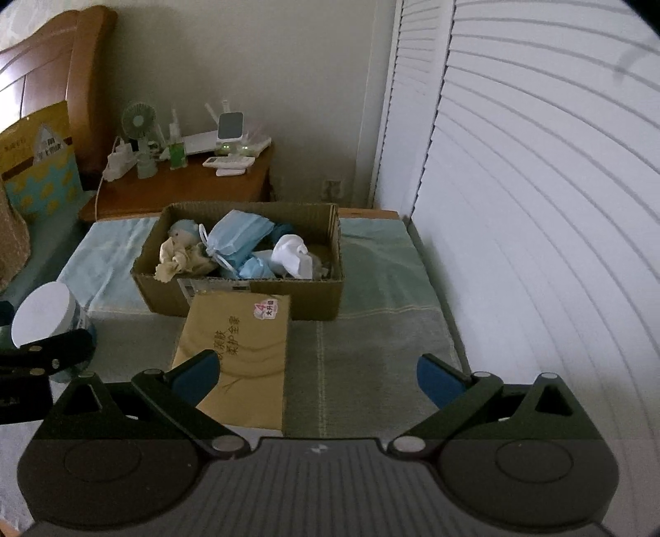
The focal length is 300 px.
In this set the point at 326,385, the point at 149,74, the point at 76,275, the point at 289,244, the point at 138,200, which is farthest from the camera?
the point at 149,74

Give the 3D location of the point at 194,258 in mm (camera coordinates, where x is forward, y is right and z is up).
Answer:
(320, -137, 27)

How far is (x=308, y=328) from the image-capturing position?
328mm

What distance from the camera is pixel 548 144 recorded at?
176 millimetres

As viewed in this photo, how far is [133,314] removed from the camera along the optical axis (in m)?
0.33

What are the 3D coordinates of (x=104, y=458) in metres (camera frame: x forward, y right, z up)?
(0.042, -0.042, -0.034)

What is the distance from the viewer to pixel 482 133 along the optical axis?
0.908 ft

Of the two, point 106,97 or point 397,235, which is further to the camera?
point 106,97

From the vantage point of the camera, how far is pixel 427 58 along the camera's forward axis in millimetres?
453

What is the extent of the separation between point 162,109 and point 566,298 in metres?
1.07

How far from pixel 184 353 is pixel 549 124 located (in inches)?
13.84

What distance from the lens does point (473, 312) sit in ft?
1.02

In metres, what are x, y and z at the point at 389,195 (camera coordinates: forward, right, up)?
(0.790, 0.187, 0.234)

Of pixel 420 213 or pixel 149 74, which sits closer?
pixel 420 213

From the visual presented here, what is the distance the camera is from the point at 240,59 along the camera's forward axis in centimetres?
70.4

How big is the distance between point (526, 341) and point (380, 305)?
17.3 cm

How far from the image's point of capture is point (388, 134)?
78.6 cm

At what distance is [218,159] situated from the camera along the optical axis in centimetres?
71.3

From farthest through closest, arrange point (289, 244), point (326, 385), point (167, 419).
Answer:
1. point (289, 244)
2. point (326, 385)
3. point (167, 419)

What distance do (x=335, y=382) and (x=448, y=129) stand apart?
13.77 inches

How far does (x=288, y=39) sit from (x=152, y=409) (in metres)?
0.95

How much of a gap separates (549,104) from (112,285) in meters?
0.53

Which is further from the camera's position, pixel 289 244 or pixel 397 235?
pixel 397 235
